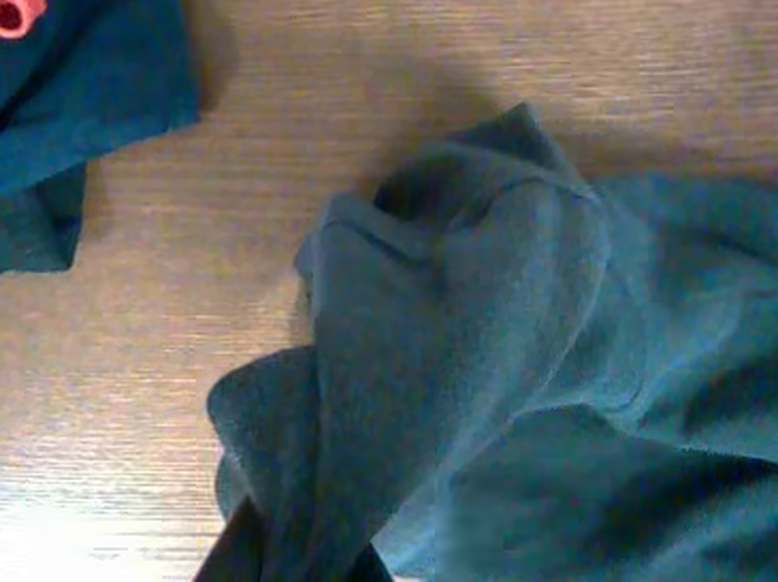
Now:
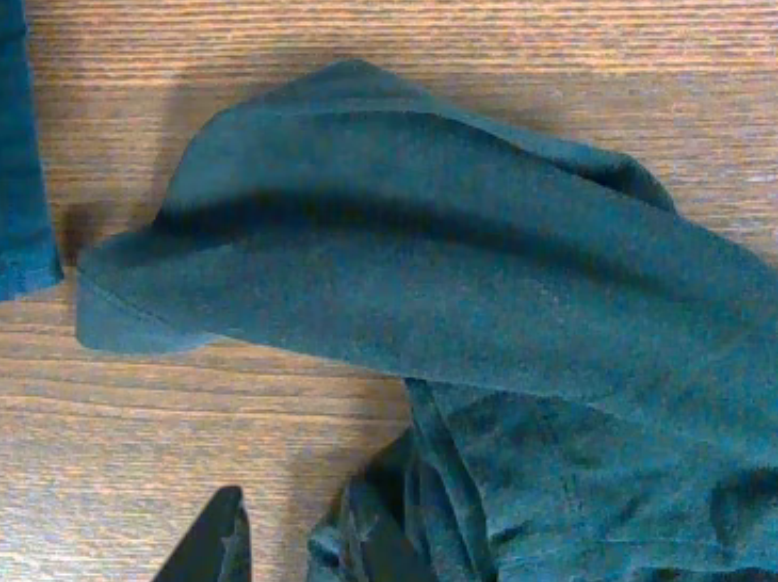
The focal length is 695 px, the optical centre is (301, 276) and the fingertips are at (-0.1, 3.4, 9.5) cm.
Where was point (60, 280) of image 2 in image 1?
[198, 121]
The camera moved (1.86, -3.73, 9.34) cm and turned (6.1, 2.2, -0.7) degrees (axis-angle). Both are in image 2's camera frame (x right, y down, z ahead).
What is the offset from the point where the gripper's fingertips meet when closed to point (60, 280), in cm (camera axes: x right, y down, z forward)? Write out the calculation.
In image 1: (198, 121)
Lens distortion: small
With the camera's turn undone = (198, 121) rotated by (-6.1, -2.2, 0.7) degrees = (174, 195)
Disparity in x = 174 - 60 = 114 px
Pixels from centre = 174 - 301 = -127 px
Depth = (focal length * move right - pixels from centre * move ahead) / disparity = (695 * 1.86 - (-127) * 9.34) / 114 = (1292.7 - (-1186.18)) / 114 = 2478.88 / 114 = 21.7 cm
Right of the camera = (x - centre x) * depth / focal length = (60 - 301) * 21.7 / 695 = -7.5 cm
Down from the camera = (y - centre y) * depth / focal length = (280 - 276) * 21.7 / 695 = 0.1 cm
From the fingertips = (right, down, depth) - fingertips = (-7.5, 0.1, 21.7) - (-0.1, 3.4, 9.5) = (-7.4, -3.3, 12.2) cm
Between the fingers? no
